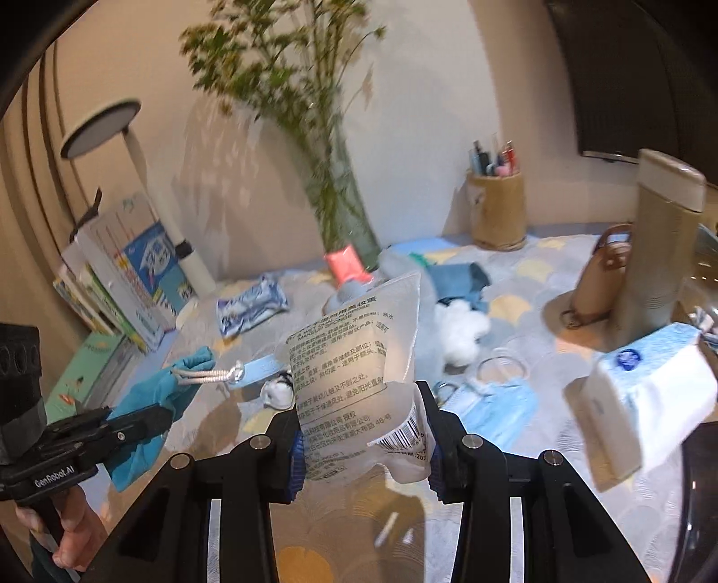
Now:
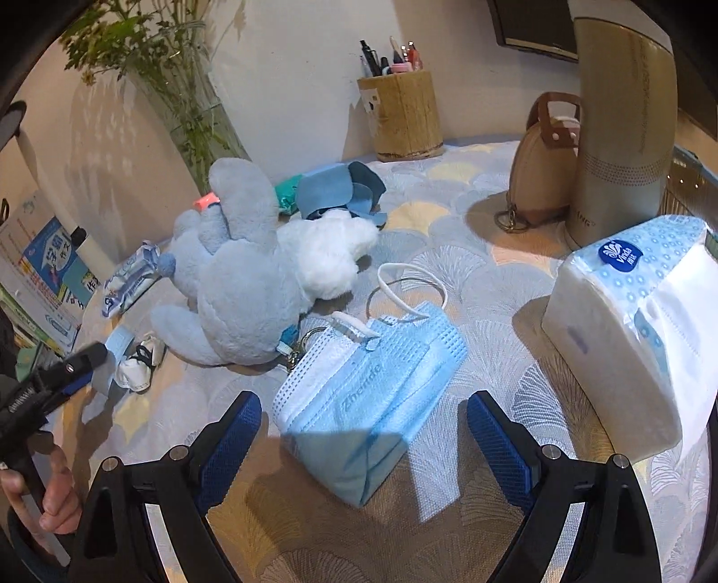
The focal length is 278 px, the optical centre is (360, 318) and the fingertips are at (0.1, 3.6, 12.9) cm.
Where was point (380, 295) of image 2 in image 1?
[487, 366]
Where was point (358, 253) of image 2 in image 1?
[477, 337]
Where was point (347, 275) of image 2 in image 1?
[473, 353]
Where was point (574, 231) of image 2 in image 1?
[610, 330]
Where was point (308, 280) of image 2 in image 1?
[448, 353]
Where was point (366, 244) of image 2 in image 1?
[483, 332]
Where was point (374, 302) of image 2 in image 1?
[484, 370]
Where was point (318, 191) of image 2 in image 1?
[446, 282]
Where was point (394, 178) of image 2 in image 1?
[490, 269]
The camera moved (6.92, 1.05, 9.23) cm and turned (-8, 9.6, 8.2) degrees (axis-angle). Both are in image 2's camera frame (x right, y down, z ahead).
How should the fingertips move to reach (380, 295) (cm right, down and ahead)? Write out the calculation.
In image 1: (487, 366)
Lens distortion: too large to triangulate
Depth by eye ≈ 17.3 cm
Right of the camera = (x - centre x) · depth / focal length = (380 - 360) · 17.3 / 278 = 1.2 cm
Down from the camera = (y - centre y) · depth / focal length = (295 - 318) · 17.3 / 278 = -1.4 cm
From the fingertips = (right, down, depth) - fingertips = (1.2, -1.4, 17.3) - (0.1, 3.6, 12.9) = (1.1, -5.0, 4.4) cm
Would the fingertips close on that exact spot? no
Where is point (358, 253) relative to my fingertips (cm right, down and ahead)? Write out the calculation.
In image 1: (477, 337)
Lens distortion: too large to triangulate
Depth by eye ≈ 16.8 cm
Right of the camera = (x - centre x) · depth / focal length = (358 - 360) · 16.8 / 278 = -0.1 cm
Down from the camera = (y - centre y) · depth / focal length = (253 - 318) · 16.8 / 278 = -3.9 cm
From the fingertips = (right, down, depth) - fingertips = (-0.1, -3.9, 16.8) - (0.1, 3.6, 12.9) = (-0.2, -7.5, 3.9) cm
Would the fingertips close on that exact spot? no
